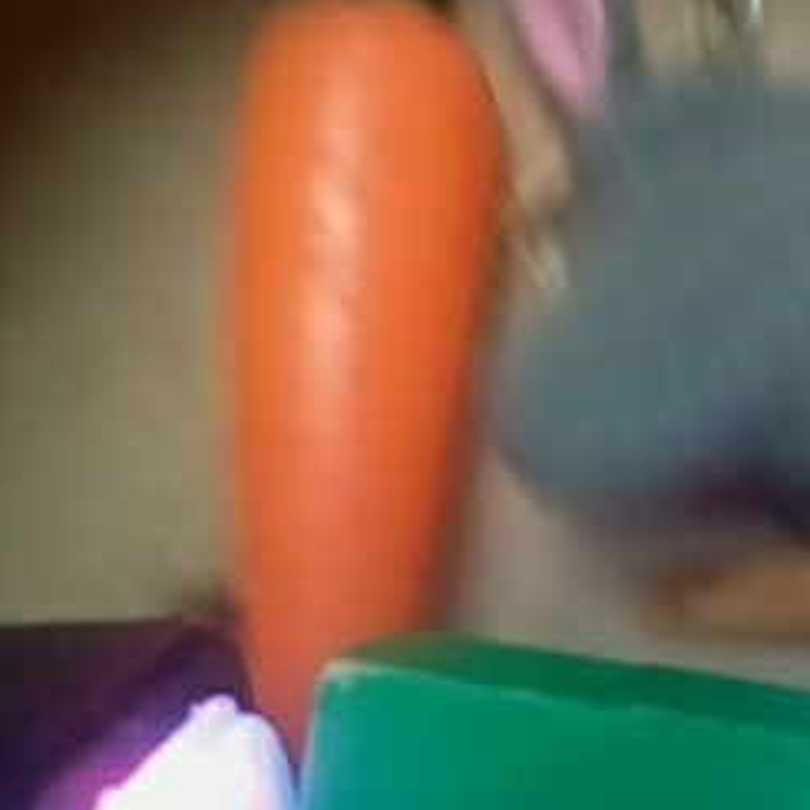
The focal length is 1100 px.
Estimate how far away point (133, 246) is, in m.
0.146
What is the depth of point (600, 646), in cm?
12.7
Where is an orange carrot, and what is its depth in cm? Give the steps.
Position in the image: (362, 322)
Opposite edges: (226, 366), (480, 382)
Span in pixels = sqrt((480 - 226)^2 + (382 - 366)^2) = 255 px
Actual span: about 2.7 cm
Distance = focal length * actual span / span in pixels = 1100 * 2.7 / 255 = 11.6 cm
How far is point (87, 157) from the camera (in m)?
0.149
